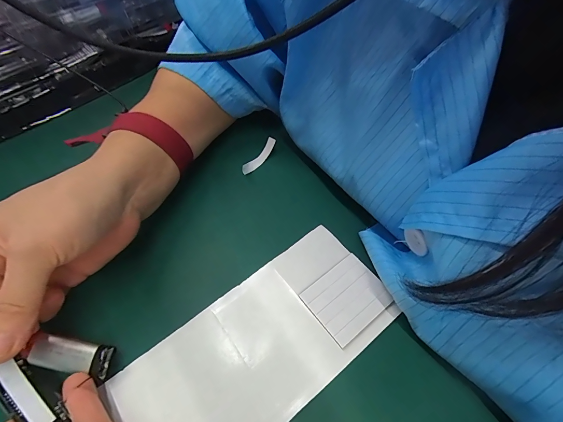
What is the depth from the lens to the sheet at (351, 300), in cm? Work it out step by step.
Opposite edges: (320, 322), (376, 276)
Actual span across the view ≈ 4.7 cm
Span in the image = √((376 − 320)² + (322 − 276)²) = 72 px
Focal length ≈ 310 px
Depth = focal length × actual span / span in the image = 310 × 4.7 / 72 = 20.2 cm
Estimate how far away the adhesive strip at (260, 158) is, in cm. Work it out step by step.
Opposite edges: (275, 139), (243, 174)
Actual span across the view ≈ 4.1 cm
Span in the image = √((275 − 243)² + (174 − 139)²) = 47 px
Depth = focal length × actual span / span in the image = 310 × 4.1 / 47 = 27.0 cm
